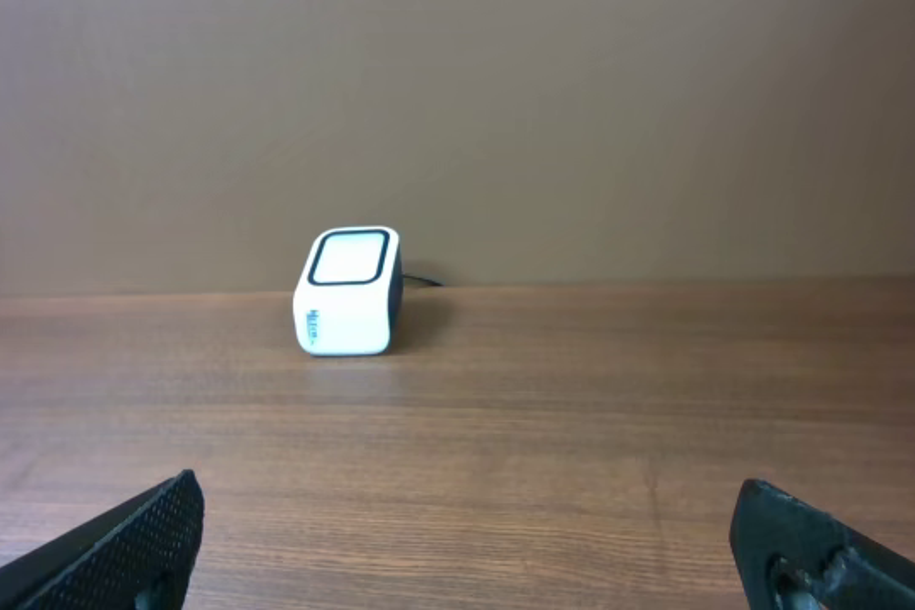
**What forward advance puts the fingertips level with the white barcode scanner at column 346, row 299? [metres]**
0.379 metres ahead.

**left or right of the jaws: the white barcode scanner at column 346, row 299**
Left, as far as I can tell.

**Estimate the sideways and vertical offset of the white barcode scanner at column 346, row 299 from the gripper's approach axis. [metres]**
The gripper should go 0.112 metres left and 0.131 metres down.

